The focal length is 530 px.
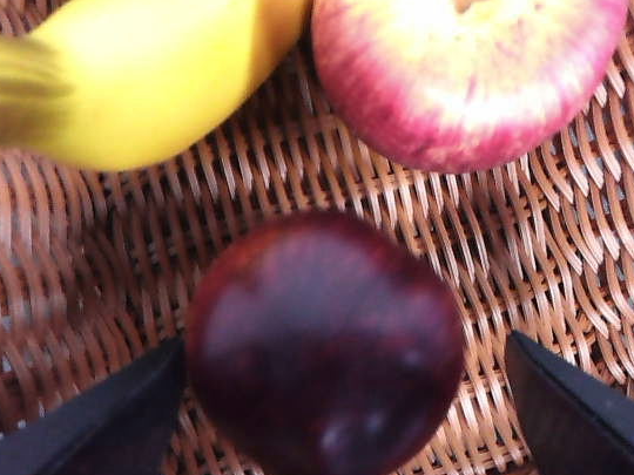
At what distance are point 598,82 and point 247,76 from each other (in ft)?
0.257

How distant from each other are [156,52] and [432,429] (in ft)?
0.298

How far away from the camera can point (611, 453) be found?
0.260 ft

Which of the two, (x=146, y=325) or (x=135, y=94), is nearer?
(x=135, y=94)

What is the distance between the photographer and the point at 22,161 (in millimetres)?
134

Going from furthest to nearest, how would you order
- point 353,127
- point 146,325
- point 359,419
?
point 146,325
point 353,127
point 359,419

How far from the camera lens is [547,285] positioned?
16.6 cm

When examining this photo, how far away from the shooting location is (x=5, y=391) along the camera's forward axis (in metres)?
0.118

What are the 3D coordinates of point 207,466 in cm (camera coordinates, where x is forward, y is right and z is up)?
(16.0, -3.2, -6.7)

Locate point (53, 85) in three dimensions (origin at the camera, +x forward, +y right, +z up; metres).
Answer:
(0.085, -0.041, 0.024)

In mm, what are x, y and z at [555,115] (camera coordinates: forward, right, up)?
(108, 50, 25)

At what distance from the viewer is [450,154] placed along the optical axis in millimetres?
112

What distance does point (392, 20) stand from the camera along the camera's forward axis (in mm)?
105

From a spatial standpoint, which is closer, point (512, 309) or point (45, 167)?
point (45, 167)

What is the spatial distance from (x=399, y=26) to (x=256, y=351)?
69mm

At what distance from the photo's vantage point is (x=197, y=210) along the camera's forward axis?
0.541 feet

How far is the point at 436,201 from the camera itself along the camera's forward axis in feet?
0.557

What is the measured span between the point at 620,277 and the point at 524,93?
0.259 ft

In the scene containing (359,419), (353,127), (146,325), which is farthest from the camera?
(146,325)

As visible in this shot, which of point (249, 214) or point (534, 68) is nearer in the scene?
point (534, 68)

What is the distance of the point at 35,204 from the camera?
136 millimetres

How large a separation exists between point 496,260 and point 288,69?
8.9 cm
